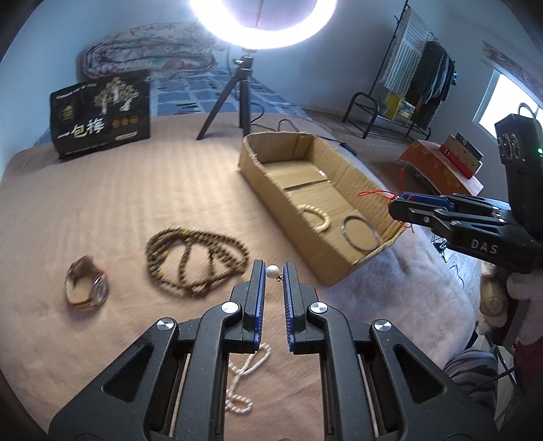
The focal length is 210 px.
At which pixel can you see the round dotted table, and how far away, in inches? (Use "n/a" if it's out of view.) n/a
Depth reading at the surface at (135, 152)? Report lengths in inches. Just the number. 13.2
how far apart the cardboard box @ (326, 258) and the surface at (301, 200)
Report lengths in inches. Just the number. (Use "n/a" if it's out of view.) 5.5
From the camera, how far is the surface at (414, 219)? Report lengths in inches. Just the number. 5.7
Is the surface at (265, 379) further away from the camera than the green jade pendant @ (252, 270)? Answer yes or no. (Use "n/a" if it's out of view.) n/a
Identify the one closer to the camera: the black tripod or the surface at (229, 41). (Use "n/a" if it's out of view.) surface at (229, 41)
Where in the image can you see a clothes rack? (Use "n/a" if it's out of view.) (417, 78)
